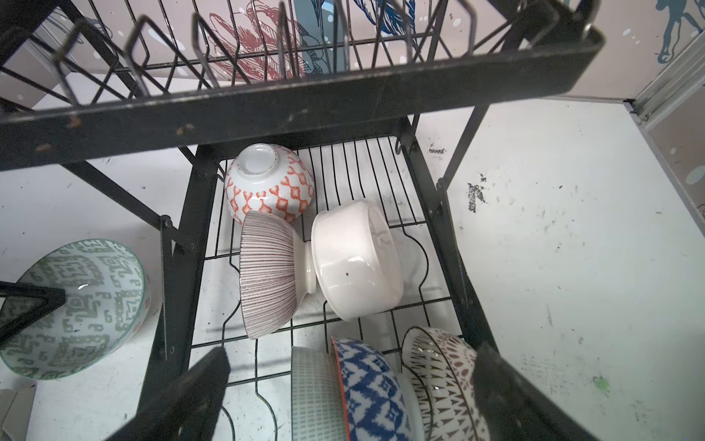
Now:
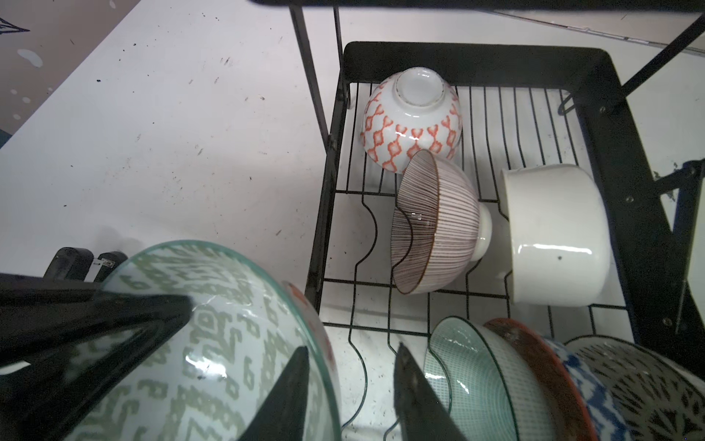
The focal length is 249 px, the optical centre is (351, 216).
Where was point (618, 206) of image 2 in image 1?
[431, 218]
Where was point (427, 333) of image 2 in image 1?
hidden
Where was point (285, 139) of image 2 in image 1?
hidden
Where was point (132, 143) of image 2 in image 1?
out of view
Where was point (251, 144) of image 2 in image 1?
[131, 232]
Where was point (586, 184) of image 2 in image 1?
[359, 212]
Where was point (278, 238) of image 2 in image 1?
[155, 317]
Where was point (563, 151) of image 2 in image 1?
[401, 182]
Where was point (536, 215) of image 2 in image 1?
[327, 244]
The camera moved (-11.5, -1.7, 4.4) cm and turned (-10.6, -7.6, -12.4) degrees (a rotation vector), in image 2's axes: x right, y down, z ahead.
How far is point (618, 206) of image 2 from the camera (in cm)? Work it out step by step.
Same point in image 1: (431, 218)
Lens distortion: small
Corrected for the turn = (431, 218) rotated by (10.6, 7.6, 12.4) degrees = (473, 193)
Parallax in x = 473 - 618 = -145 px
Pixels from centre = 473 - 351 = 122 px
Depth = (focal length * move right - pixels from centre * move ahead) / parallax = (249 * (-11.5) - 122 * 4.4) / (-145) = (-2863.5 - 536.8) / (-145) = -3400.3 / (-145) = 23.5 cm
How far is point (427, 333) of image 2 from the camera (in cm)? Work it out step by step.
Same point in image 1: hidden, so can't triangulate
Depth ≈ 23.6 cm
